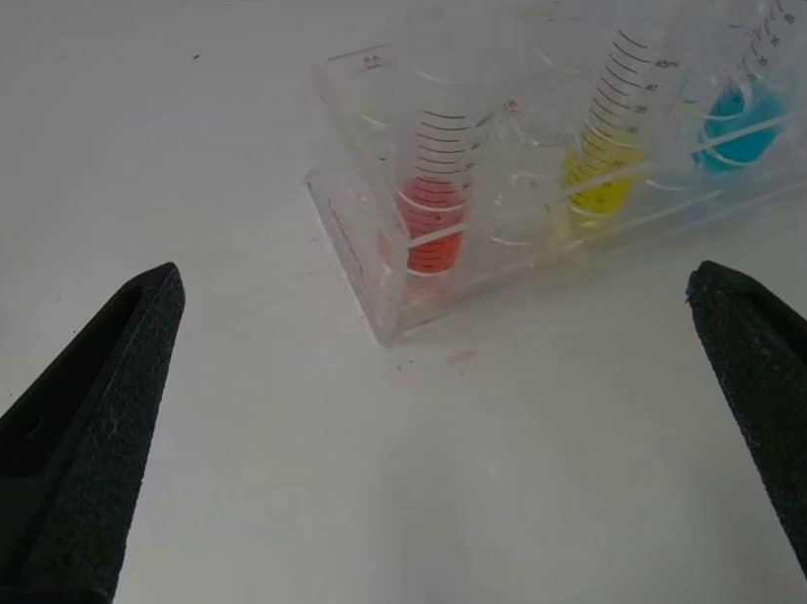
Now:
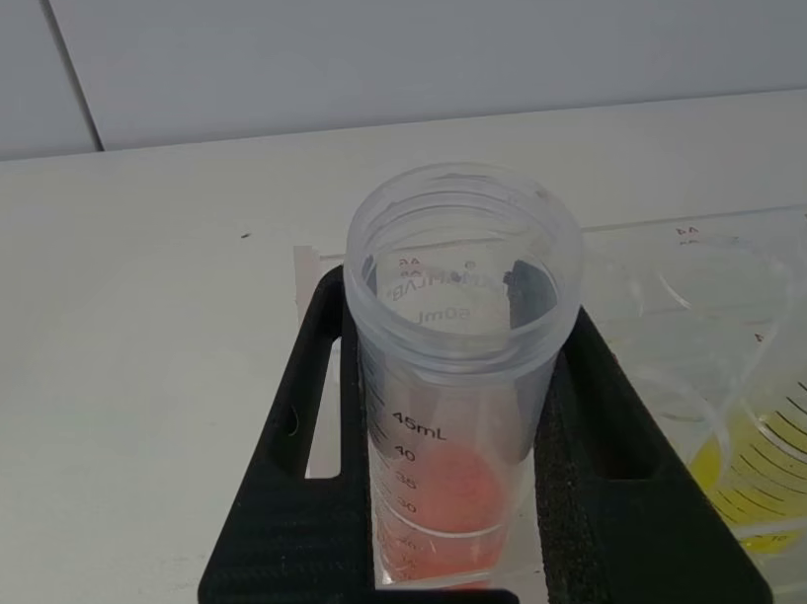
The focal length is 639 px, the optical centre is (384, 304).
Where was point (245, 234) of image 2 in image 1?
[186, 52]
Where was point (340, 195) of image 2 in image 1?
[255, 5]
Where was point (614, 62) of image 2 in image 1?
out of view
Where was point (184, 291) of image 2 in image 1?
[154, 109]
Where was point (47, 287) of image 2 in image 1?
[31, 124]
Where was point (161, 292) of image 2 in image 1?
[135, 113]
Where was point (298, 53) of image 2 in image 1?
out of view
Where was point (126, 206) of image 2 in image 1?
[65, 40]
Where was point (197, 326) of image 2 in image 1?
[178, 136]
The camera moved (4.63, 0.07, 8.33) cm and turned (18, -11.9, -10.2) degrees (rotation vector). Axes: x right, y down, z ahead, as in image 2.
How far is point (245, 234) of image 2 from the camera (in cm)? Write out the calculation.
In image 1: (186, 52)
Lens distortion: small
Corrected for the turn = (186, 52) rotated by (-18, 11.9, 10.2) degrees = (359, 253)
Parallax in x = 359 - 245 = 114 px
Pixels from centre = 359 - 384 = -25 px
Depth = (focal length * move right - pixels from centre * move ahead) / parallax = (639 * 4.63 - (-25) * 8.33) / 114 = (2958.57 - (-208.25)) / 114 = 3166.82 / 114 = 27.8 cm
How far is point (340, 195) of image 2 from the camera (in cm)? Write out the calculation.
In image 1: (255, 5)
Lens distortion: small
Corrected for the turn = (255, 5) rotated by (-18, 11.9, 10.2) degrees = (428, 222)
Parallax in x = 428 - 340 = 88 px
Pixels from centre = 428 - 384 = 44 px
Depth = (focal length * move right - pixels from centre * move ahead) / parallax = (639 * 4.63 - 44 * 8.33) / 88 = (2958.57 - 366.52) / 88 = 2592.05 / 88 = 29.5 cm
